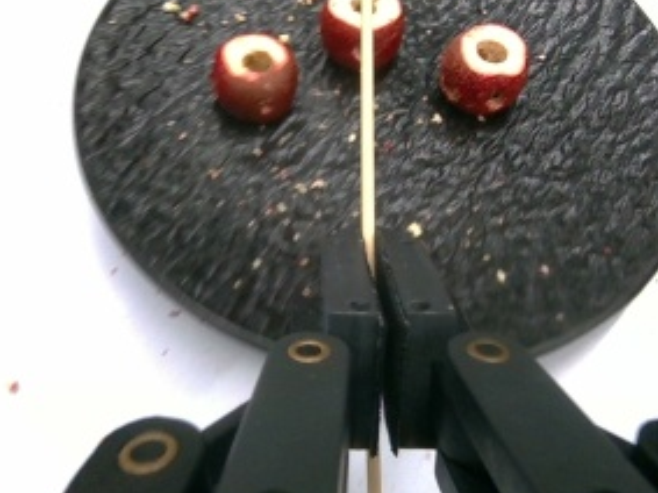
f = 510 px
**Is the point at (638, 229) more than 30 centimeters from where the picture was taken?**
No

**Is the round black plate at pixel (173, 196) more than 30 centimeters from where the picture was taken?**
No

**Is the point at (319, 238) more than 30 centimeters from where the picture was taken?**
No

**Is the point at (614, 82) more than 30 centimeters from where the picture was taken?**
No

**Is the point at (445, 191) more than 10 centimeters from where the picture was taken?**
Yes

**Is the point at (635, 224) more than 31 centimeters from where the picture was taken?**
No

